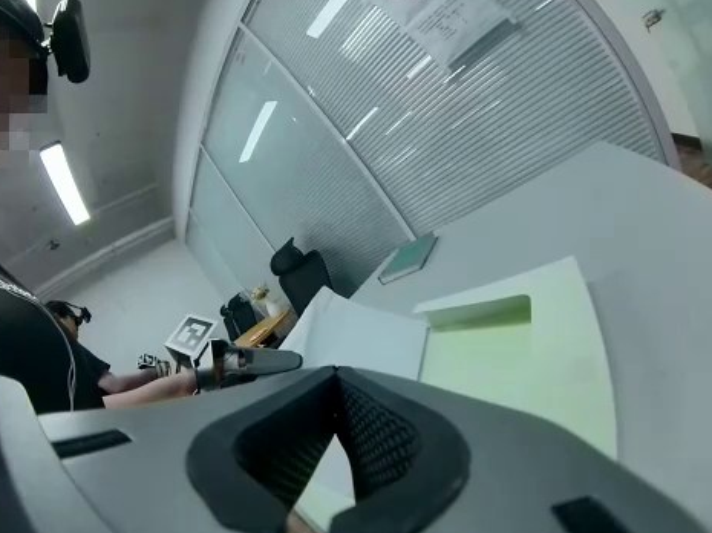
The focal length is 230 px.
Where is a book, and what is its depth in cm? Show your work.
Position in the image: (411, 258)
Opposite edges: (381, 271), (432, 246)
Apparent size = √((432 − 381)² + (271 − 246)²) = 57 px
Real size ≈ 20.5 cm
Distance from the camera = focal length × real size / apparent size = 230 × 20.5 / 57 = 82.7 cm
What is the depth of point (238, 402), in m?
0.073
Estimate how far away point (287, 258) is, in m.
1.504
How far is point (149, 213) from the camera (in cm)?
326.3
